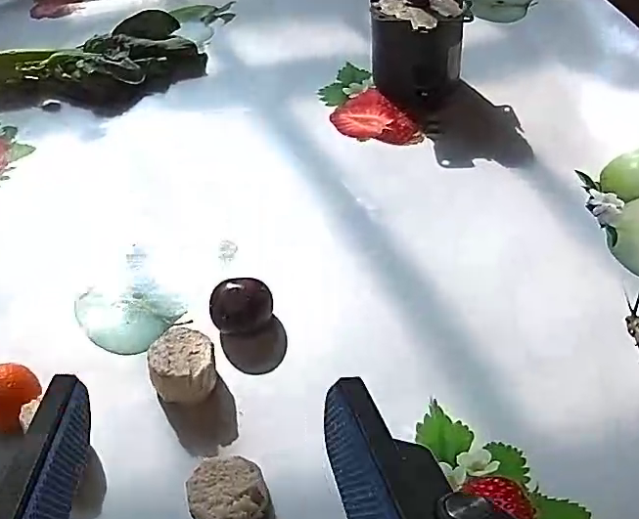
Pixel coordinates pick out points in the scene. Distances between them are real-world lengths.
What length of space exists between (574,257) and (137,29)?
1.078 feet

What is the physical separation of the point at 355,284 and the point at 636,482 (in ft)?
0.496

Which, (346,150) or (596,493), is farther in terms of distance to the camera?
(346,150)

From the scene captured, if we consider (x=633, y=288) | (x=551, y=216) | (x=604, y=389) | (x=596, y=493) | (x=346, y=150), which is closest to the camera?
(x=596, y=493)

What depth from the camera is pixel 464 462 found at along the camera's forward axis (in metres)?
0.212

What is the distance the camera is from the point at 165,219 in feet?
0.996

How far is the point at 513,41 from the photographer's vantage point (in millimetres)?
404

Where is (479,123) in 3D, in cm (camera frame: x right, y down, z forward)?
(9.8, -7.9, 34.6)

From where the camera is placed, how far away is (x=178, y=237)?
29.5cm

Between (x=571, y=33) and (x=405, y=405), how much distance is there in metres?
0.307

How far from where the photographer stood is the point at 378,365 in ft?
0.796

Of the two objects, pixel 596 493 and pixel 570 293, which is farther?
pixel 570 293

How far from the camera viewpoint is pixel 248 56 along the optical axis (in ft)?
1.346

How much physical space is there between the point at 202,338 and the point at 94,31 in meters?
0.351

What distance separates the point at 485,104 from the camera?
35.9 centimetres

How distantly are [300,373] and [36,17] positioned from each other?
1.527 ft

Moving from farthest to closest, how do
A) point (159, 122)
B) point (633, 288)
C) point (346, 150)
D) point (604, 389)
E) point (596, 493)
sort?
point (159, 122)
point (346, 150)
point (633, 288)
point (604, 389)
point (596, 493)

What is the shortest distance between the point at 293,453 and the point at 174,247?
0.407 feet

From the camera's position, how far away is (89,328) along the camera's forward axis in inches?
10.15

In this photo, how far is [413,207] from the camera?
0.302 meters

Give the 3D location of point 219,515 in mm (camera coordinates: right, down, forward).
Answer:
(-31, 86, 187)

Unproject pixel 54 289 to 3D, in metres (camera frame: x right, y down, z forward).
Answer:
(-0.129, 0.016, 0.274)

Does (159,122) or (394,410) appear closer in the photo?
(394,410)
